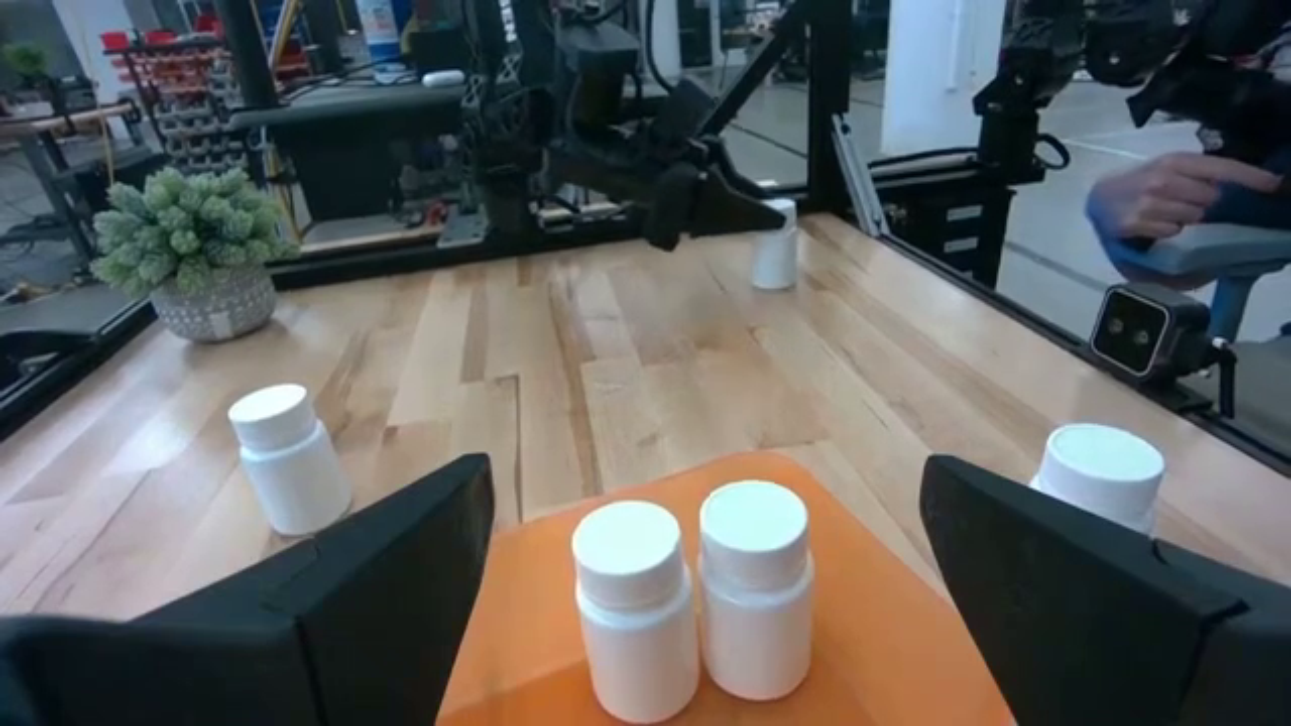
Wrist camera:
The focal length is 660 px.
Seen from the wrist camera, is moving the bottle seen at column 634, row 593 toward the plant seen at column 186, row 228 a move to the right or to the left?
Answer: left
Using the plant as the origin, is the white cap seen at column 755, row 551 up or down along the image's vertical axis?
Answer: down
which way does the white cap seen at column 755, row 551 need to move to get to the plant? left or right?
Answer: left
The white cap seen at column 755, row 551 is where the plant needs to go. Does it have to move closer to the camera or farther from the camera?
Answer: closer
To be placed on the plant, does the bottle have to go down or up in the frame?
Answer: up
Is the white cap seen at column 755, row 551 narrow enough for a 8 cm grip? (yes/no)
Answer: yes
